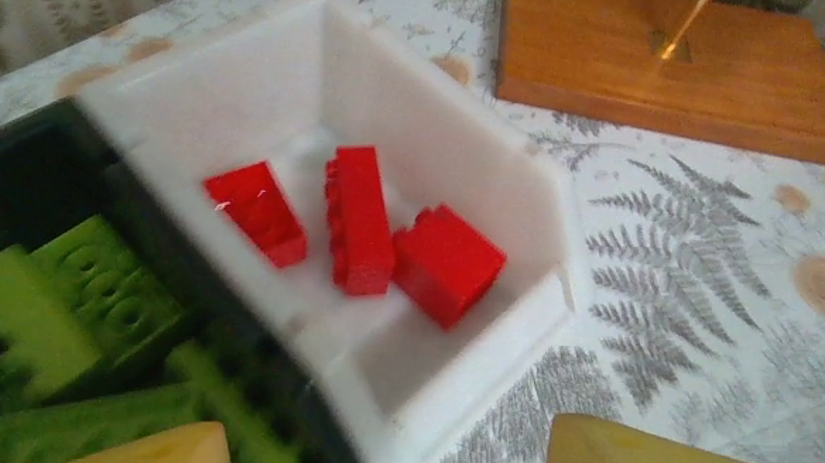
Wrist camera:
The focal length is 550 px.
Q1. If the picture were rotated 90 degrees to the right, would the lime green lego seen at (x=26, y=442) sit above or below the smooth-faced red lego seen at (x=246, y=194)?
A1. above

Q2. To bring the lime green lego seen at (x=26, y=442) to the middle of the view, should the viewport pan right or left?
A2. left

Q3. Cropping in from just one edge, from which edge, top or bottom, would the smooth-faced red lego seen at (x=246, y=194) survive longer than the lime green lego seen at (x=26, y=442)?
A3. bottom

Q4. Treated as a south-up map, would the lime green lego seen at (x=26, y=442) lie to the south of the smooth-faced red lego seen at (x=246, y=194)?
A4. no

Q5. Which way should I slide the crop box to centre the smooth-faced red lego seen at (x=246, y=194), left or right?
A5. left

